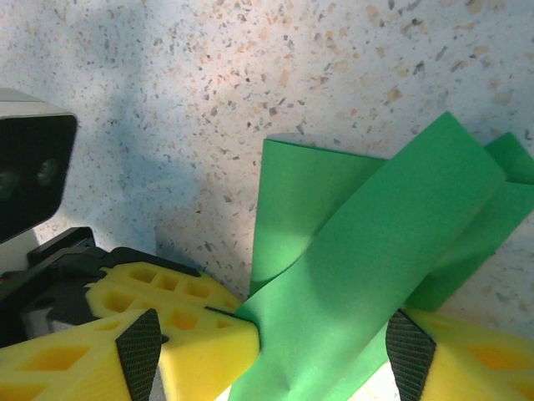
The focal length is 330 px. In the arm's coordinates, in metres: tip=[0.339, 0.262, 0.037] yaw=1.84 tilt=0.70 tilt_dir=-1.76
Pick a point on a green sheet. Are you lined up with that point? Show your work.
Green sheet: pixel (380, 236)
Where the gripper would land if lowered vertically: (302, 304)
Error right in the picture ~ 0.024 m
Error up in the picture ~ 0.027 m
Picture right, in the arm's axes = (cos(yaw), sin(yaw)) = (cos(1.84), sin(1.84)) = (-0.266, 0.964)
Picture up, in the arm's axes = (-sin(yaw), cos(yaw)) = (-0.964, -0.266)
Move = error right * picture right + error up * picture up = 0.024 * (-0.266, 0.964) + 0.027 * (-0.964, -0.266) = (-0.032, 0.016) m
Target = tip + move = (0.339, 0.262) + (-0.032, 0.016) = (0.307, 0.278) m
Length of the move = sqrt((-0.032)**2 + 0.016**2) = 0.036 m
Lined up (within 0.02 m)? 0.036 >= 0.02, so no
